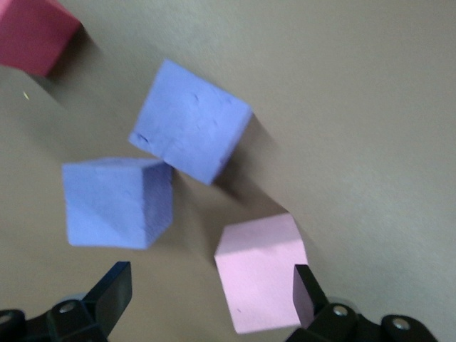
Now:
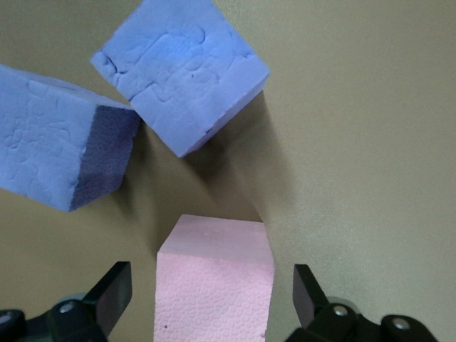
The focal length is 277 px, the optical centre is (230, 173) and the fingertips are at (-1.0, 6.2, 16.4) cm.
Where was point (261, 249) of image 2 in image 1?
[292, 233]
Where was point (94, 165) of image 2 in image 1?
[151, 210]
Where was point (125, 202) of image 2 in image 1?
[180, 230]
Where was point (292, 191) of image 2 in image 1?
[305, 181]
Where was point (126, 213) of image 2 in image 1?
[183, 238]
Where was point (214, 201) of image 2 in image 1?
[246, 209]
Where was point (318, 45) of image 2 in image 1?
[284, 65]
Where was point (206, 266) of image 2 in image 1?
[253, 257]
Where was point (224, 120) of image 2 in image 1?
[231, 147]
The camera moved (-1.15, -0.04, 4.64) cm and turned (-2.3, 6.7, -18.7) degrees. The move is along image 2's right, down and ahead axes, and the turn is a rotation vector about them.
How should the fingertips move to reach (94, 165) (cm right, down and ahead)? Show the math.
Match in image 1: (151, 210)
Lens distortion: small, but the point shifts too little to triangulate reliably
Depth by eye ≈ 14.9 cm
Right of the camera = (x − centre x) × depth / focal length = (94 − 230) × 14.9 / 277 = -7.3 cm
Down from the camera = (y − centre y) × depth / focal length = (165 − 173) × 14.9 / 277 = -0.4 cm
Offset = (right, down, depth) − fingertips = (-7.3, -0.4, 14.9) − (-1.0, 6.2, 16.4) = (-6.3, -6.6, -1.5) cm
Is that point where the fingertips would close? no
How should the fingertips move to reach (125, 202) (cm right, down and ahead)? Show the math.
Match in image 1: (180, 230)
Lens distortion: small
Corrected for the turn = (180, 230) rotated by (2.3, -6.7, 18.7) degrees = (132, 196)
Shift in x = 132 − 125 = 7 px, too small to triangulate
Depth by eye ≈ 20.0 cm
Right of the camera = (x − centre x) × depth / focal length = (125 − 230) × 20.0 / 277 = -7.6 cm
Down from the camera = (y − centre y) × depth / focal length = (202 − 173) × 20.0 / 277 = 2.1 cm
Offset = (right, down, depth) − fingertips = (-7.6, 2.1, 20.0) − (-1.0, 6.2, 16.4) = (-6.6, -4.1, 3.6) cm
Is that point where the fingertips would close? no
